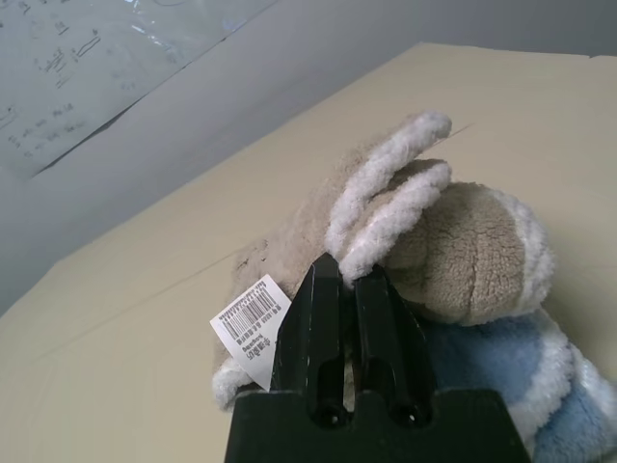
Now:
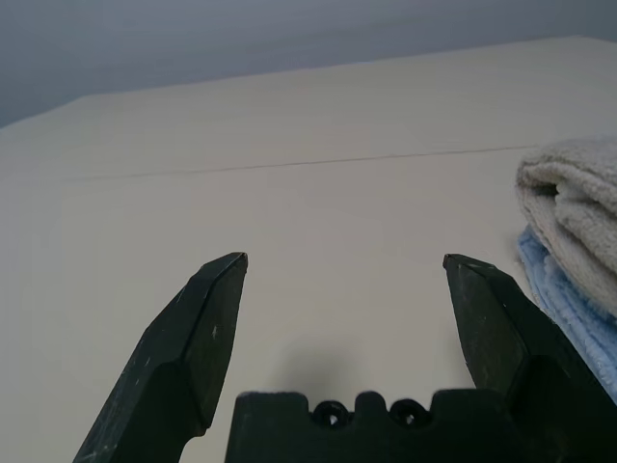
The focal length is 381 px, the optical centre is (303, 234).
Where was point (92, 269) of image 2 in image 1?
[67, 428]
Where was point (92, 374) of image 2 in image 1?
out of view
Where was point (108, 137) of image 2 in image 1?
[81, 296]
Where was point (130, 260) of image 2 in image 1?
[91, 410]
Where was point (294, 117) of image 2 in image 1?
[214, 222]
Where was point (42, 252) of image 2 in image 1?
[34, 427]
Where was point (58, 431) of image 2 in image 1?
out of view
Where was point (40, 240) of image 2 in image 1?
[32, 417]
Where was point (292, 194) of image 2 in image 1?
[200, 307]
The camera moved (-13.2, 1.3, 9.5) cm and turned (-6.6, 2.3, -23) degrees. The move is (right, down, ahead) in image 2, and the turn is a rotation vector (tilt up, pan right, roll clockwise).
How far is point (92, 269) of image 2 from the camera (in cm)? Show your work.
Same point in image 1: (67, 428)
Lens distortion: small
With the camera's turn undone = (67, 428) rotated by (6.6, -2.3, 23) degrees = (6, 274)
Shift in x = 6 - 92 = -86 px
Pixels from centre = 6 - 303 = -297 px
Depth = (focal length · move right - pixels from centre · move ahead) / shift = (381 · (-13.2) - (-297) · 9.5) / (-86) = (-5029.2 - (-2821.5)) / (-86) = -2207.7 / (-86) = 25.7 cm
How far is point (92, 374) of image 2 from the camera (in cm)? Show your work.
Same point in image 1: out of view, so can't triangulate
Depth by eye ≈ 17.1 cm
